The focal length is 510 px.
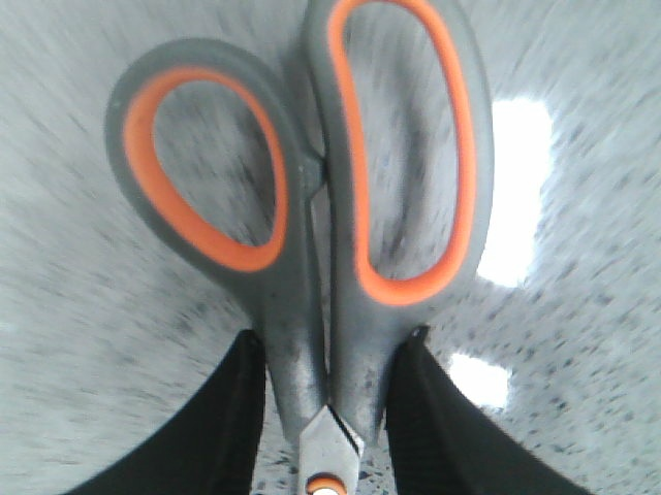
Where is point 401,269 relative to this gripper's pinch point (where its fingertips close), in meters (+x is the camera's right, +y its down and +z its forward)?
(0.021, -0.021, 0.032)

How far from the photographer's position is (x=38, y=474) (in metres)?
0.172

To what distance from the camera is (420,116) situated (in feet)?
0.457

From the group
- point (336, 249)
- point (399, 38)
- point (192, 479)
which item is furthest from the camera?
point (399, 38)

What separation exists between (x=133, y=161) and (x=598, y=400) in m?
0.140

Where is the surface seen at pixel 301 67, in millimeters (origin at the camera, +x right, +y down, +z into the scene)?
(-8, -43, 138)

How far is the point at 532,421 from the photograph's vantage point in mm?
152

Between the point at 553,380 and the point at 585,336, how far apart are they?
0.052ft

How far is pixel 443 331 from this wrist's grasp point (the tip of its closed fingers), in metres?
0.048

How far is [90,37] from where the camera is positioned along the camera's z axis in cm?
14.1

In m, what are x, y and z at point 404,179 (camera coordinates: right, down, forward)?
(0.021, -0.013, 0.143)

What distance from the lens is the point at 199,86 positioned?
0.466 ft

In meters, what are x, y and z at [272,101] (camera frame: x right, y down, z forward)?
(-0.011, -0.023, 0.094)

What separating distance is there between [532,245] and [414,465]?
3.13 inches

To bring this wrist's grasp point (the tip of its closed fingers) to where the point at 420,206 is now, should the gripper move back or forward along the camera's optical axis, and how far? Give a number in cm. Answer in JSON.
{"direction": "forward", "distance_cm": 2.8}

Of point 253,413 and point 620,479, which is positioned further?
point 620,479

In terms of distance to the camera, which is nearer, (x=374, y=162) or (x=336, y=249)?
(x=336, y=249)

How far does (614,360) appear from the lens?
14.6cm

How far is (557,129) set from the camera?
136 mm

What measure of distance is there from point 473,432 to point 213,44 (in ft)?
0.259

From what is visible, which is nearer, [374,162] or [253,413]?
[253,413]

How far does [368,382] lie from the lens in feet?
0.334

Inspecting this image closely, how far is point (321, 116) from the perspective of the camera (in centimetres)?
9.8

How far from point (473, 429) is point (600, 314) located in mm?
86

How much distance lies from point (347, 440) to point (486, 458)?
4.7cm

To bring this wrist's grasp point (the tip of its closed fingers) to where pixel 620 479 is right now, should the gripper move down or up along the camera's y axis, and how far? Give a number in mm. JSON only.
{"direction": "down", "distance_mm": 41}

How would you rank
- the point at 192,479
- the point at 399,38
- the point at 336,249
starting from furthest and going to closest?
1. the point at 399,38
2. the point at 336,249
3. the point at 192,479
